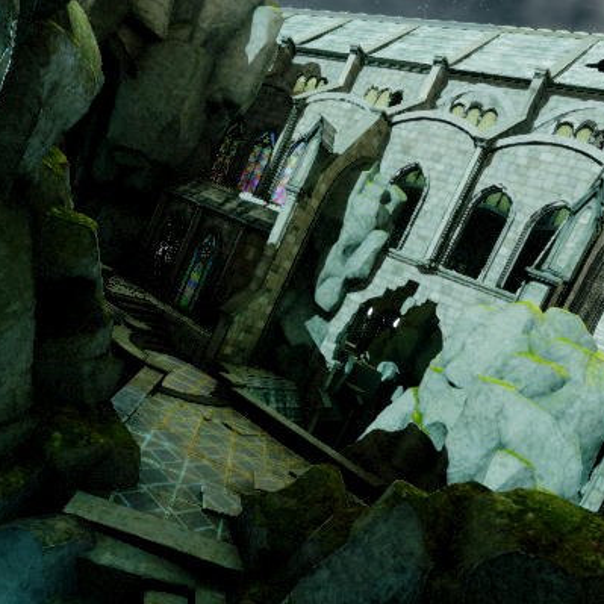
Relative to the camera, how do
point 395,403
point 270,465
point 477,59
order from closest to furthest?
point 270,465
point 395,403
point 477,59

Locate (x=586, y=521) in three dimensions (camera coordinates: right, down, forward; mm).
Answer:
(3795, 2936, 6190)

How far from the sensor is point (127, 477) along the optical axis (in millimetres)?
10562

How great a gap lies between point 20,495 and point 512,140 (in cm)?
2357

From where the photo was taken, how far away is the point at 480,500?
6.59 m

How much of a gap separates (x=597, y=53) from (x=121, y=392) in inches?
1224

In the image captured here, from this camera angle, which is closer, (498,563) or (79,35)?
(498,563)

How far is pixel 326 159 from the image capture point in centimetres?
2363

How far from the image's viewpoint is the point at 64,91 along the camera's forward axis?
9228 mm

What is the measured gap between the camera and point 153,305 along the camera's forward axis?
25424 millimetres

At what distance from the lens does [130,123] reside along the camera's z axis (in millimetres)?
27075

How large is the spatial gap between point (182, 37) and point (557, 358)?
24485 millimetres

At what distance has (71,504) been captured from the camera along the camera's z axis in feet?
30.0

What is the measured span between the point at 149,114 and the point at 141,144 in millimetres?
1618

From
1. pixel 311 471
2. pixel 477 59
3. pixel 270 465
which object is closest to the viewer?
pixel 311 471

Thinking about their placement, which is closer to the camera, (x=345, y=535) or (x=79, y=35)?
(x=345, y=535)

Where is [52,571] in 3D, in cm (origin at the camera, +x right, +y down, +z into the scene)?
(-414, 448, 777)

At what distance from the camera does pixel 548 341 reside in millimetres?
15583

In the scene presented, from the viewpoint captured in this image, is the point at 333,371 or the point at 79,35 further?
the point at 333,371

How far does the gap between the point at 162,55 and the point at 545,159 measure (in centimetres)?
1975

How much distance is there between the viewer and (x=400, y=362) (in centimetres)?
3725

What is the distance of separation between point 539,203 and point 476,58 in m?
13.3

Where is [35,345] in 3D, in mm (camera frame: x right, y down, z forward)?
(-5533, 949, 10119)
